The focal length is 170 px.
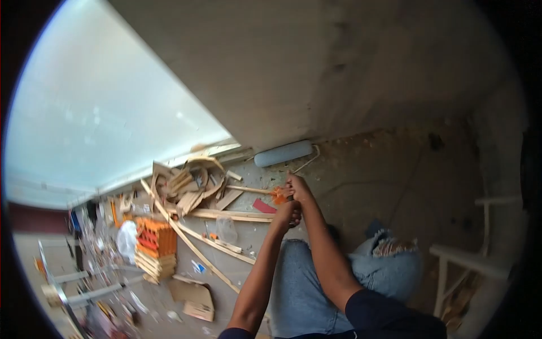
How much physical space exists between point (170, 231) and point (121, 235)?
0.494 metres

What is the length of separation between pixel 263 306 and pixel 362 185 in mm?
610

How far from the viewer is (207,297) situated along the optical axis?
61.7cm

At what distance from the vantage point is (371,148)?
0.689 m

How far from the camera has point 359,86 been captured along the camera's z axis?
1.085ft

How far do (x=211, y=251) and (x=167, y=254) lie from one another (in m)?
0.233

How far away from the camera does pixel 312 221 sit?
1.443 feet

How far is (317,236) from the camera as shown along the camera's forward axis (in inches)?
16.39

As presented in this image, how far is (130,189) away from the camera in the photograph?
31.04 inches

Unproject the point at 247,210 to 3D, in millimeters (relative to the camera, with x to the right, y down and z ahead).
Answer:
(-99, 172, 728)

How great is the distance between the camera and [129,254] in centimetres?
70.5

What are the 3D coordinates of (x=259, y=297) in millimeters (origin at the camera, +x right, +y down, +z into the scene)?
(-25, 296, 322)

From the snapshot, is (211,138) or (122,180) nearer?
(211,138)

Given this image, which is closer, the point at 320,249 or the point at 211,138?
the point at 320,249

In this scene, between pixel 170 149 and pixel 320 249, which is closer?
pixel 320 249

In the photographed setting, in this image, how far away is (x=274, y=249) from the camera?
0.403 m

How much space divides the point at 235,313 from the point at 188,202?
1.780ft

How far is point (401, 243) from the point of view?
9.68 inches

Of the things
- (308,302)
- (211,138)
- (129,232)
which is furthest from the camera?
(129,232)

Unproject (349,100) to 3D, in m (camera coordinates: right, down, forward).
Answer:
(0.211, -0.185, 0.396)

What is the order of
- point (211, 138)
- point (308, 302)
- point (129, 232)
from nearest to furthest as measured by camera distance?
point (308, 302)
point (211, 138)
point (129, 232)

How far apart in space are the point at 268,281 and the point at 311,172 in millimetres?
494

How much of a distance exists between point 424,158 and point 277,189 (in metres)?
0.767
